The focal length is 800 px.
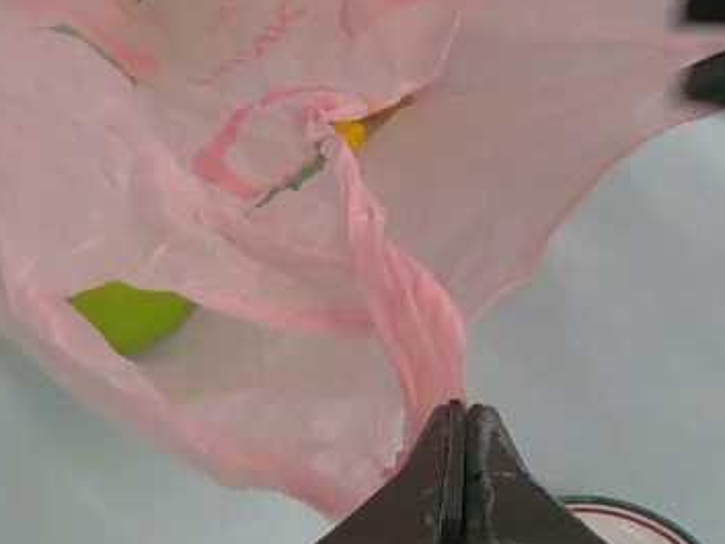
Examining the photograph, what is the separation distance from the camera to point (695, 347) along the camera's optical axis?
502mm

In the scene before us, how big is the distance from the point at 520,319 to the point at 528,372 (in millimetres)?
34

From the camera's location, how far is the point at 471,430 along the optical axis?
13.1 centimetres

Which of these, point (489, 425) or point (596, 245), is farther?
point (596, 245)

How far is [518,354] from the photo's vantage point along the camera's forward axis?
18.72 inches

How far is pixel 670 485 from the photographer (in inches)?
17.88

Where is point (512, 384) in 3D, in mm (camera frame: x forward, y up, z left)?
(466, -64, -86)

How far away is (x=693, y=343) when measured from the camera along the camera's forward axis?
502 mm

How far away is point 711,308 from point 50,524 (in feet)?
1.325

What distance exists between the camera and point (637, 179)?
55.5 centimetres

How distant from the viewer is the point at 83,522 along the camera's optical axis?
39.7cm

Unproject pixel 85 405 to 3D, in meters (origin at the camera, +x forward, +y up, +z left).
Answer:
(0.423, -0.066, 0.136)

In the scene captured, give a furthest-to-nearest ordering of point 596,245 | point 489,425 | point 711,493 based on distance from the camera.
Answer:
point 596,245 > point 711,493 > point 489,425

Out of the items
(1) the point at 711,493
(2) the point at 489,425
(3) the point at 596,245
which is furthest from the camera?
(3) the point at 596,245

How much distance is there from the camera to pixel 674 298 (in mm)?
516

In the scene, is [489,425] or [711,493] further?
[711,493]

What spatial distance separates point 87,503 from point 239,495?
0.069 m

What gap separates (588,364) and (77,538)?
289 mm

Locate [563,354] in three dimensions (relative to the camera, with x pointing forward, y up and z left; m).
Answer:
(0.481, -0.048, -0.120)

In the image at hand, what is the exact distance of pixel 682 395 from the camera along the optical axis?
48.4 centimetres

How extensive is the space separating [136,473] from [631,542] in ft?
0.840

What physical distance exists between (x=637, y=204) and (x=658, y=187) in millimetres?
25
